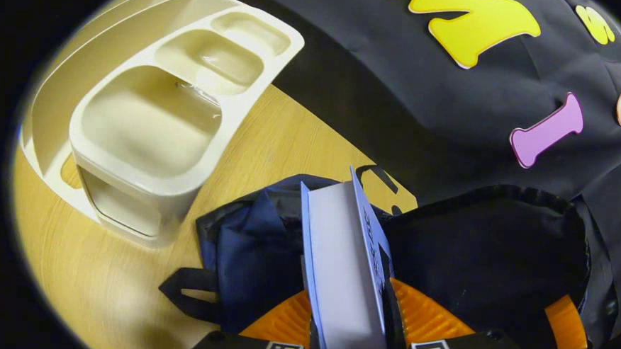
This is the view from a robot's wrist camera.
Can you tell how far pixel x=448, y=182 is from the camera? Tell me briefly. It's 583 millimeters away.
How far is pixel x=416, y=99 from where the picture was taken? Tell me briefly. 419 millimeters from the camera.
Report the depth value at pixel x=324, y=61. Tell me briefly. Roughly 404 millimeters from the viewpoint.
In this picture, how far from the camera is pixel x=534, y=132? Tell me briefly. 340 millimeters, roughly.
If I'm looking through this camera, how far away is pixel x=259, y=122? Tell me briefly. About 389 millimeters from the camera.
